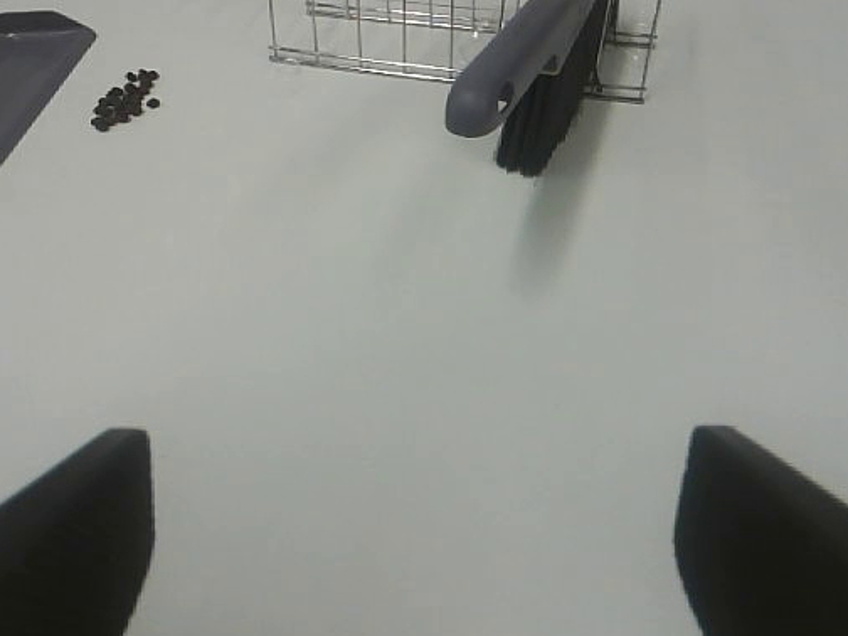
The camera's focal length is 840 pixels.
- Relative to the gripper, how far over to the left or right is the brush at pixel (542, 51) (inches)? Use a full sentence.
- Laterally, the brush at pixel (542, 51) lies away from the gripper tips by 3.1 in right.
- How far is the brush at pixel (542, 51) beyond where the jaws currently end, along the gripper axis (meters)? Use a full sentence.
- The forward offset of the brush at pixel (542, 51) from the gripper's fingertips along the approach axis is 0.385 m.
